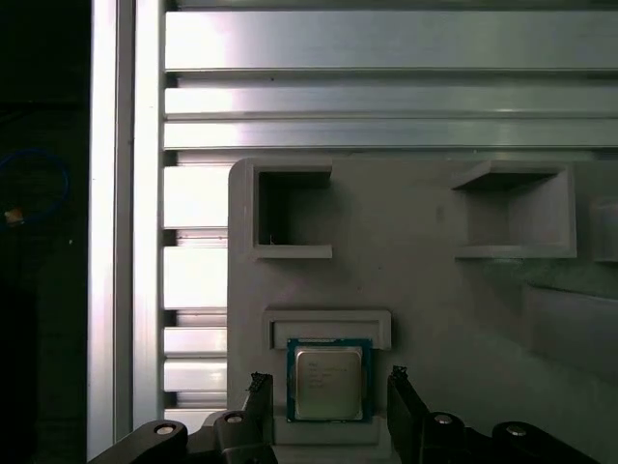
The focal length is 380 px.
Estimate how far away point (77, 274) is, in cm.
103.3
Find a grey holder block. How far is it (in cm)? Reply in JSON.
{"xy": [519, 203], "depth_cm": 17.2}
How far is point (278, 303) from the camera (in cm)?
18.2
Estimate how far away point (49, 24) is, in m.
1.057
